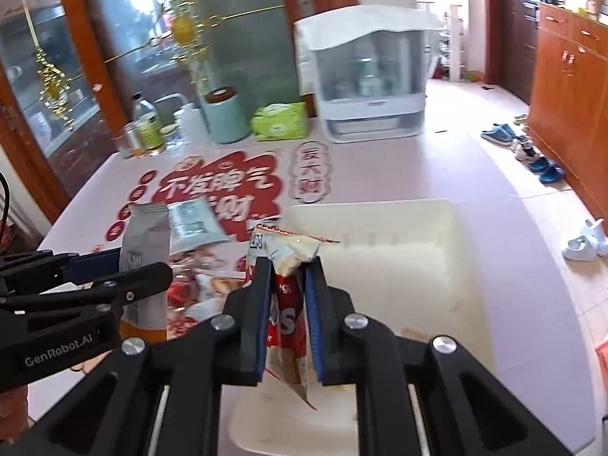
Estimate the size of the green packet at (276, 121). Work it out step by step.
Real size ≈ 13.9 cm
Endpoints: (251, 123), (307, 120)
Size in pixels = √((307 - 251)² + (123 - 120)²) = 56 px
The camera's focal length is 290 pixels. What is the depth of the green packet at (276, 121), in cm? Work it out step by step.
Depth = focal length × real size / size in pixels = 290 × 13.9 / 56 = 72.0 cm
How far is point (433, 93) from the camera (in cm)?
241.1
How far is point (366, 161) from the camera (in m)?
0.589
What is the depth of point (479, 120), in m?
1.914
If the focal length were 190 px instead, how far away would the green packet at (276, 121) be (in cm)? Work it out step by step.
Depth = focal length × real size / size in pixels = 190 × 13.9 / 56 = 47.2 cm
